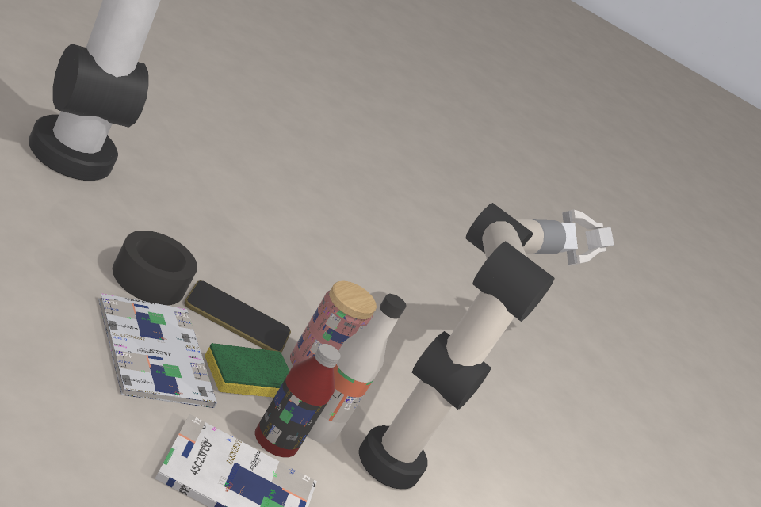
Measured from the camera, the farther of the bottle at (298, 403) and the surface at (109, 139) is the surface at (109, 139).
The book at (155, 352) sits one hundred sixty-four centimetres from the camera.
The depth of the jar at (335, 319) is one hundred seventy-two centimetres.
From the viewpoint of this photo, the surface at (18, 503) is one hundred thirty-three centimetres away.
